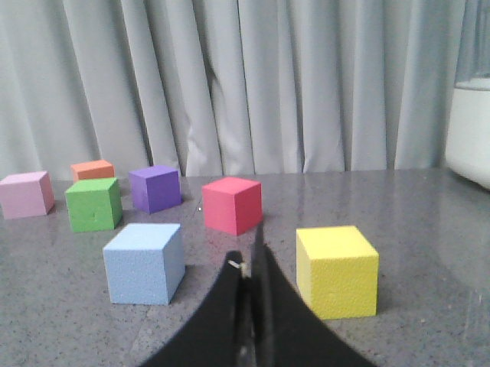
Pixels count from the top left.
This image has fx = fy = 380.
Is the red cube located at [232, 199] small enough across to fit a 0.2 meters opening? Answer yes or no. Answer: Yes
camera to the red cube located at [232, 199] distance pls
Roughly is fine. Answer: About 0.50 meters
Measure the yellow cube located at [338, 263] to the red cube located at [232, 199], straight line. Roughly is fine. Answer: About 0.21 meters
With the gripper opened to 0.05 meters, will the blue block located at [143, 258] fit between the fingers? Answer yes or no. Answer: No
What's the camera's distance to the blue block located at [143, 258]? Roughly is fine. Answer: About 0.36 meters
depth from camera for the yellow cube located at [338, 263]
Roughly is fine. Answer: About 0.32 meters
